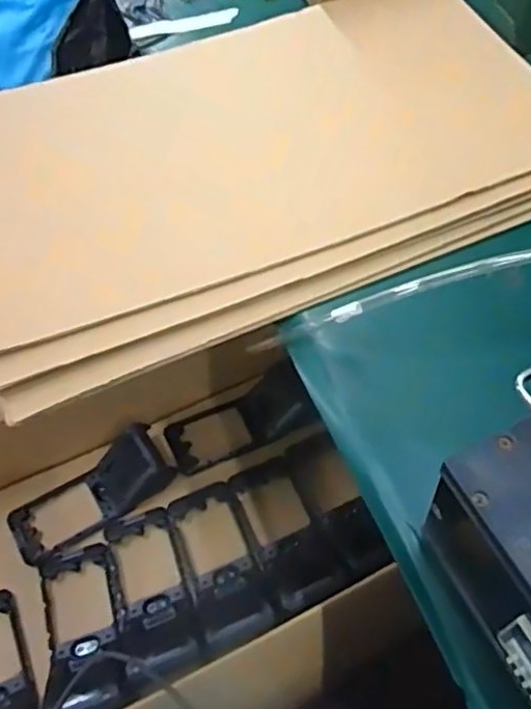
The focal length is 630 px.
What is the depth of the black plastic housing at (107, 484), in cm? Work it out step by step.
Opposite edges: (16, 546), (160, 450)
Real size ≈ 19.5 cm
Apparent size = √((160 - 16)² + (546 - 450)²) = 173 px
Distance from the camera = focal length × real size / apparent size = 630 × 19.5 / 173 = 71.0 cm
